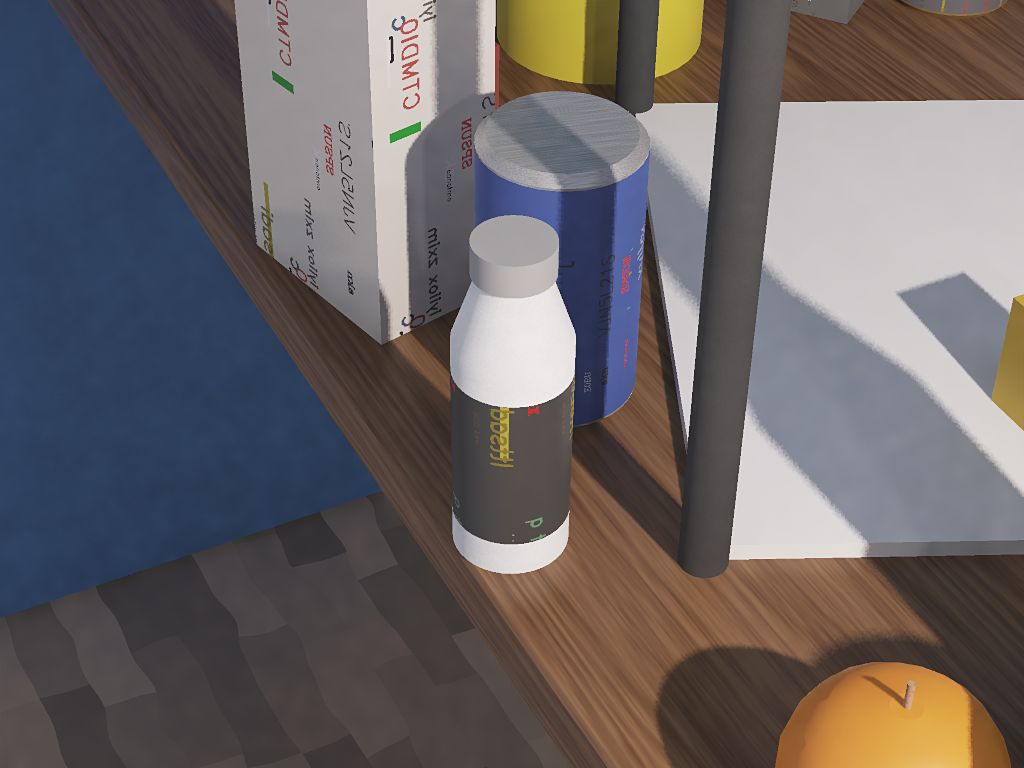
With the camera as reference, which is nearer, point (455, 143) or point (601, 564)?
point (601, 564)

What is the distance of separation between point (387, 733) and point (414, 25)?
107.6cm

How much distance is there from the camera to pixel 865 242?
86.7cm

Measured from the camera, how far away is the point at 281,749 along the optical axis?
1697 mm

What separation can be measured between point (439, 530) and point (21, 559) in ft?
3.722

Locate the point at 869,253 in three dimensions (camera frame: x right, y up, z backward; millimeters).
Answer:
(159, 58, -860)

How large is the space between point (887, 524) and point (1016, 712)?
0.092 m

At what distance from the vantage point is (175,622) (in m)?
1.814

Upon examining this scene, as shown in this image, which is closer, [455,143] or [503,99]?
[455,143]

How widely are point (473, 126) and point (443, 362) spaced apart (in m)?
0.099

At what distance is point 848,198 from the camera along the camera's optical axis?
0.894 meters

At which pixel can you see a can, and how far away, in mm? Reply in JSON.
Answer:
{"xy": [592, 214], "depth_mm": 708}

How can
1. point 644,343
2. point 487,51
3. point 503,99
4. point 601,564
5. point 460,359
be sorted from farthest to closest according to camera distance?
point 503,99
point 644,343
point 487,51
point 601,564
point 460,359

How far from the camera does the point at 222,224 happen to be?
897 millimetres

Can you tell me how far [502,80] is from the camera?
0.988m

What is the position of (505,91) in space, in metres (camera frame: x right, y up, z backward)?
(-0.003, 0.148, -0.980)

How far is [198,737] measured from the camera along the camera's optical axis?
1.707 m

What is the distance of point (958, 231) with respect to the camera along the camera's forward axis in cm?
87.4
